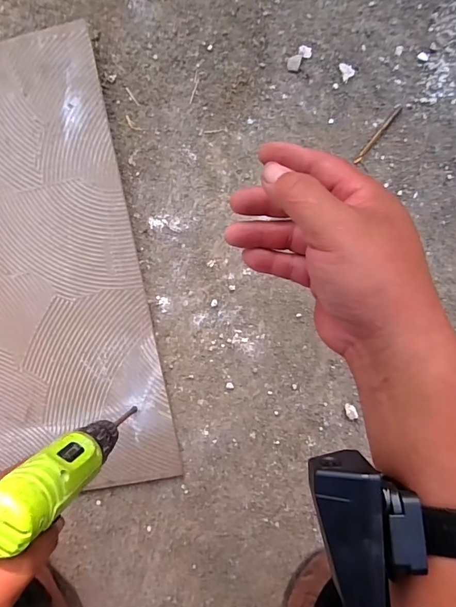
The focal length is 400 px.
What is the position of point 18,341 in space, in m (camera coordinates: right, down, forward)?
(-0.281, 0.051, 0.539)

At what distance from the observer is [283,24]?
0.502 meters

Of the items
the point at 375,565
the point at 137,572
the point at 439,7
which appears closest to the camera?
the point at 375,565

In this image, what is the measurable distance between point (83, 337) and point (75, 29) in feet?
1.253

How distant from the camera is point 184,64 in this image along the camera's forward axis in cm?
51.4

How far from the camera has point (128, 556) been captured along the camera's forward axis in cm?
56.5

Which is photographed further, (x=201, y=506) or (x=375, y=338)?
(x=201, y=506)

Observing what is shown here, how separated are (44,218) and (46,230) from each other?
0.60 inches

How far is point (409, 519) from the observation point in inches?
7.21

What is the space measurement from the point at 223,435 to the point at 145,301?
0.208 meters

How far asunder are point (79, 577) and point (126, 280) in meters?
0.433

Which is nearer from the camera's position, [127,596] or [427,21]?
[427,21]

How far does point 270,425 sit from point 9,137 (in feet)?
1.637

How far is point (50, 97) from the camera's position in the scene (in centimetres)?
50.2

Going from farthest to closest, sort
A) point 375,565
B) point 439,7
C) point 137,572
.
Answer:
point 137,572, point 439,7, point 375,565

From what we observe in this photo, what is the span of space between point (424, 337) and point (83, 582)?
0.618m

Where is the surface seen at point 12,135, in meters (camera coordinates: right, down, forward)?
(-0.273, -0.212, 0.509)

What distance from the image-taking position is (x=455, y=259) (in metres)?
0.503

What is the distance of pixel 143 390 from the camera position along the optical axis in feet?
1.753

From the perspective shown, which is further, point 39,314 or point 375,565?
point 39,314

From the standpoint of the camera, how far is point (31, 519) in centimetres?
27.8

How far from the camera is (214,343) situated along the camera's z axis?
53.6 cm

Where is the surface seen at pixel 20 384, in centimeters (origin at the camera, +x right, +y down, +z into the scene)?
(-28.1, 10.9, 54.6)
